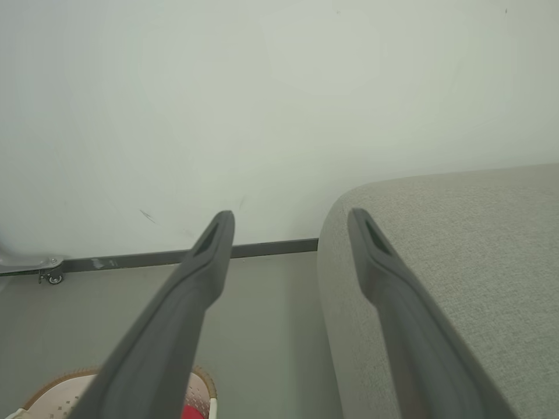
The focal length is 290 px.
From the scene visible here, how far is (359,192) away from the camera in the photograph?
0.48m

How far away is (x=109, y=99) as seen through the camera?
2.149ft

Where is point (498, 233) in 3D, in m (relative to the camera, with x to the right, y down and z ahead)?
(0.247, 0.027, 0.315)

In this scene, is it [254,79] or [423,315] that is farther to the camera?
[254,79]

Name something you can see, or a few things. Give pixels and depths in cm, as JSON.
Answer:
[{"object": "seat", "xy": [485, 261], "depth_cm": 28.6}, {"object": "wall", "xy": [253, 116], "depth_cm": 68.2}]

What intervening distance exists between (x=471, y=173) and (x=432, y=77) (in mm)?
280

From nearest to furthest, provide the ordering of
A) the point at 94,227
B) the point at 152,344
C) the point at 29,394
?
the point at 152,344, the point at 29,394, the point at 94,227

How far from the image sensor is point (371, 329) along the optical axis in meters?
0.30

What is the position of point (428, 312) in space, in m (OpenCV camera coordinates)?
(0.036, 0.025, 0.067)

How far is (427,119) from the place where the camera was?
2.276 ft

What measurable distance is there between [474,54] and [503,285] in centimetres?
58.1

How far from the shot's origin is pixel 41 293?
2.665 feet

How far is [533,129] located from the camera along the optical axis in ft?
2.32

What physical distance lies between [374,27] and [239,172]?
42.9 cm

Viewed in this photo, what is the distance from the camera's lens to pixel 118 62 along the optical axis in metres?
0.62

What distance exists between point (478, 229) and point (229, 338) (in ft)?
1.82

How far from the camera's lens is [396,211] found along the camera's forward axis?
1.292ft

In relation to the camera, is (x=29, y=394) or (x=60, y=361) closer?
(x=29, y=394)
